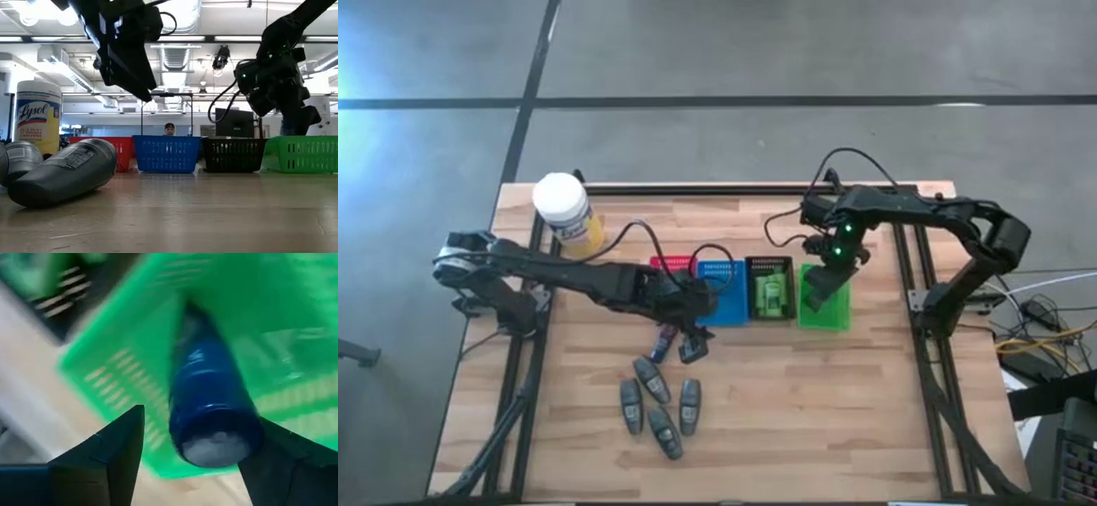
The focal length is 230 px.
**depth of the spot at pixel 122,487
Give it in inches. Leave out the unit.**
3

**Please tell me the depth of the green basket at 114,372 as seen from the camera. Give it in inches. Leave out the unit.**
7

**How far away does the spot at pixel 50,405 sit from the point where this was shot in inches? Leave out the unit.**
12

